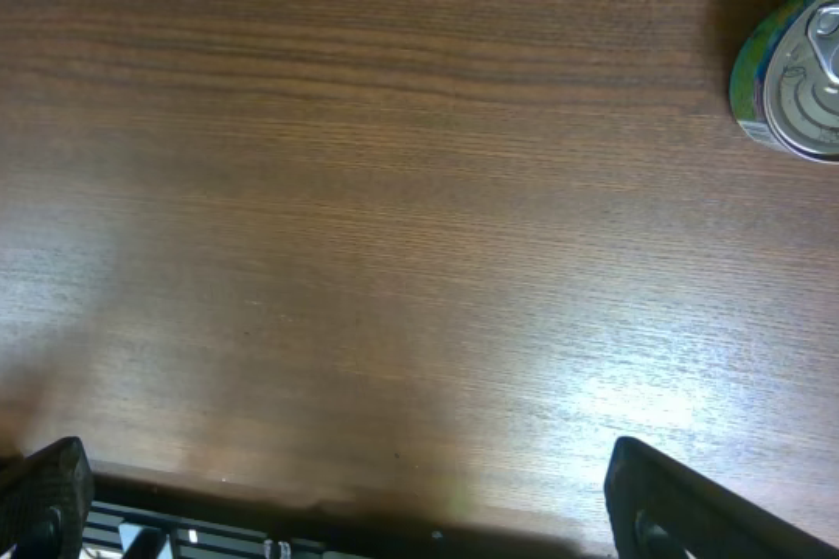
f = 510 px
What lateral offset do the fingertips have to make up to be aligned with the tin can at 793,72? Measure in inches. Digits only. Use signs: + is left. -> -7.3
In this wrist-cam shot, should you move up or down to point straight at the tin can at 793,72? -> up
